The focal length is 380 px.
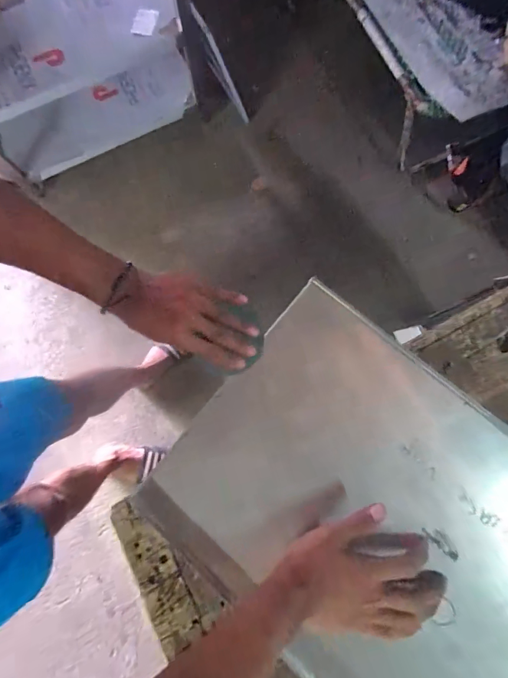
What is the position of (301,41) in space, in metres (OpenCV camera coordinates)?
(0.168, -1.083, 1.248)

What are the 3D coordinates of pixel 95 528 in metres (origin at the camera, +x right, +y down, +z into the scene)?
(-0.491, 0.561, 1.222)

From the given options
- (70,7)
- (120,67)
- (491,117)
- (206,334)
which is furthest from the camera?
(491,117)

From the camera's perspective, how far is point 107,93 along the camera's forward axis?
1257 mm

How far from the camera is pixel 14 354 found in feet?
4.26

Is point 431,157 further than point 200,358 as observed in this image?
Yes

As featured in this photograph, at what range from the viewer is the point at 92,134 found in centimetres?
131.4

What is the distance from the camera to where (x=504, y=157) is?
3.329 feet

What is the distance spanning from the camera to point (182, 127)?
52.68 inches

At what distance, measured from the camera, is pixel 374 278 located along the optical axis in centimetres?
161.9

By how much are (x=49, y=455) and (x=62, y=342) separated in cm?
36.5

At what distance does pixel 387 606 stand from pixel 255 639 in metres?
0.16

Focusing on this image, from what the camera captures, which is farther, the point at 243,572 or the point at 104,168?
the point at 104,168

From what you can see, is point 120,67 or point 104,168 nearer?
point 120,67

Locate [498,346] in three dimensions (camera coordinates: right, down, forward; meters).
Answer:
(0.307, 0.001, 0.505)

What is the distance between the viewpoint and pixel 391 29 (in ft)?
3.80

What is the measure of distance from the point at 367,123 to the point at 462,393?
1.30 metres

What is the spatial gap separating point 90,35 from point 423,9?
108.1cm

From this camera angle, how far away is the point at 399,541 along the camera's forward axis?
1.528 feet

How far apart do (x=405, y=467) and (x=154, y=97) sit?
1.41 metres

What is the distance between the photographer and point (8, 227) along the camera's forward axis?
36.3 centimetres

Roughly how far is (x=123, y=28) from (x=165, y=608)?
137.4 centimetres

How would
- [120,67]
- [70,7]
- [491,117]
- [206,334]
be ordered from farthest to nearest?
1. [491,117]
2. [120,67]
3. [70,7]
4. [206,334]
